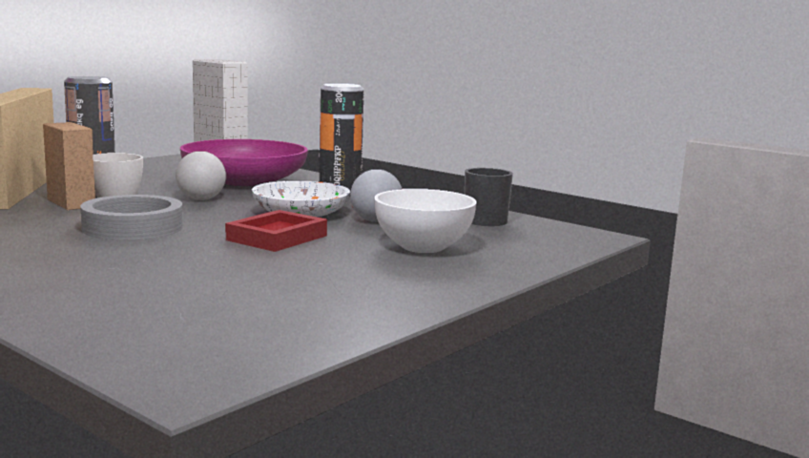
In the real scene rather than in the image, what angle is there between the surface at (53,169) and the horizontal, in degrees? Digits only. 90
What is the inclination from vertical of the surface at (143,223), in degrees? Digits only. 0
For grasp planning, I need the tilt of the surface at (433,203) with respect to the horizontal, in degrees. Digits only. 78
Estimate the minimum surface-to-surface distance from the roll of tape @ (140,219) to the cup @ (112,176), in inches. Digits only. 2.6
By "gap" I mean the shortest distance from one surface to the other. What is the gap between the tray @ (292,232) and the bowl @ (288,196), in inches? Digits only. 0.3
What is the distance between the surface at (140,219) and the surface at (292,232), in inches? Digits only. 5.7
